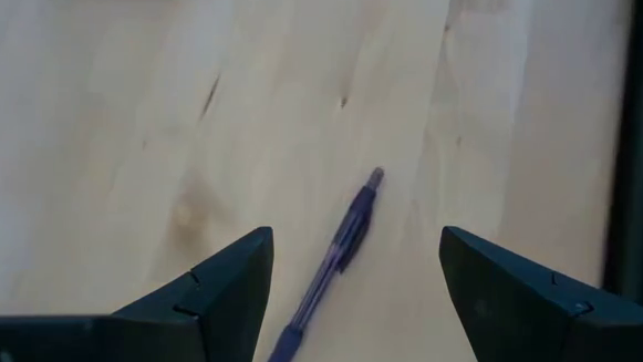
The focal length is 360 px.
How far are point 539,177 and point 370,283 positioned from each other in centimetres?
11.1

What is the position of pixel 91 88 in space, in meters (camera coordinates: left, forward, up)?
(0.169, 0.261, 0.068)

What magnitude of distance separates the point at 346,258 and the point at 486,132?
4.26 inches

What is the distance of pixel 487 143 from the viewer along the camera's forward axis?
205 millimetres

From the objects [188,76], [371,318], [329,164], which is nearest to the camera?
[371,318]

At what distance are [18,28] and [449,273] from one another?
36.9 cm

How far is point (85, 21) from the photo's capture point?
0.276 m

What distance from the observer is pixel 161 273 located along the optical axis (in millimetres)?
222

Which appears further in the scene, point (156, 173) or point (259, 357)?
point (156, 173)

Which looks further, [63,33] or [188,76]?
[63,33]

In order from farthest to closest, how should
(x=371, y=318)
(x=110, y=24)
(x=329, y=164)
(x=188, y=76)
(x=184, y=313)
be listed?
(x=110, y=24) > (x=188, y=76) > (x=329, y=164) > (x=371, y=318) > (x=184, y=313)

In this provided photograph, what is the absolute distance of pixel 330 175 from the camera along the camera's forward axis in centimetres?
21.6

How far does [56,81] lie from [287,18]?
182 mm

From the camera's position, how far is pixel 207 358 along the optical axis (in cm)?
6.4

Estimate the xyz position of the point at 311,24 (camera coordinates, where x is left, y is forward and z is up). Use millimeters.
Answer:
(7, 239, 104)

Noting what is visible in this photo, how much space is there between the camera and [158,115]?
0.246 m

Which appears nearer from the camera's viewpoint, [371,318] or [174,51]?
[371,318]

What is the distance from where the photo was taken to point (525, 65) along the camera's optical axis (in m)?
0.210

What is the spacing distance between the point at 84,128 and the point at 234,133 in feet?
0.379

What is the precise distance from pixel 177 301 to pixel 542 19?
249 mm

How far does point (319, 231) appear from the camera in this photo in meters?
0.210

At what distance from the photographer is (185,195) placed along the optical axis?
0.230 m

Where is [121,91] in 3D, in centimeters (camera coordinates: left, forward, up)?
(14.4, 25.6, 6.4)
